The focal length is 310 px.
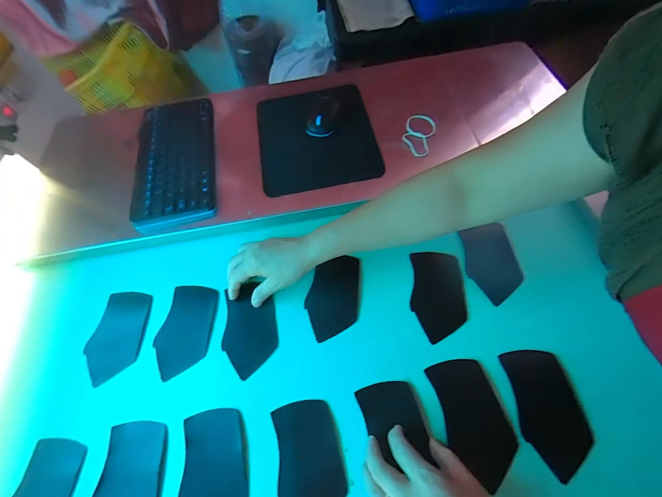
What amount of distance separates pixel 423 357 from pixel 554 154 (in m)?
0.274

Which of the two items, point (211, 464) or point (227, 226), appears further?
point (227, 226)

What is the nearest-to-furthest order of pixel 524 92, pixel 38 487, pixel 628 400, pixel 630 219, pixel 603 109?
1. pixel 603 109
2. pixel 630 219
3. pixel 628 400
4. pixel 38 487
5. pixel 524 92

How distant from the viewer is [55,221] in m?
0.678

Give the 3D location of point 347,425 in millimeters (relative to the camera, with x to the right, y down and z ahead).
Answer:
(21, 217, 378)

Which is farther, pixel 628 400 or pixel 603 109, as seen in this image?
pixel 628 400

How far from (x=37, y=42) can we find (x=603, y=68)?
2003 millimetres

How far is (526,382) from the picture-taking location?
1.239ft

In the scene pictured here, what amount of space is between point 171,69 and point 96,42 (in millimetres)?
294

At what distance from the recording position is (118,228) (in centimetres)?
76.7

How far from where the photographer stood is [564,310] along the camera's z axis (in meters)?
0.394

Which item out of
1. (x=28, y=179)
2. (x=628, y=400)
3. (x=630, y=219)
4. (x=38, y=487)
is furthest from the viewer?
(x=28, y=179)

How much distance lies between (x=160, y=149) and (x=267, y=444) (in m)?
0.515

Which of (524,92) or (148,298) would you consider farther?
(524,92)

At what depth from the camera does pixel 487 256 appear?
448 mm

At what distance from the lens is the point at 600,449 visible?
34.2 centimetres

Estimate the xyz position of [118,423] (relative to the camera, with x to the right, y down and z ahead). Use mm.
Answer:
(-273, 225, 397)

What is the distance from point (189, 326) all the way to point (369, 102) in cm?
51.4

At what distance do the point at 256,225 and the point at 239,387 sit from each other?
245mm

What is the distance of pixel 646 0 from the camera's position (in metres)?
0.858

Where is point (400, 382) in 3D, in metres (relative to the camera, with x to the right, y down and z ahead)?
(0.089, 0.172, 0.396)

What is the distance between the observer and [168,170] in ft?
1.779

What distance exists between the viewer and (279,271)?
40.8cm
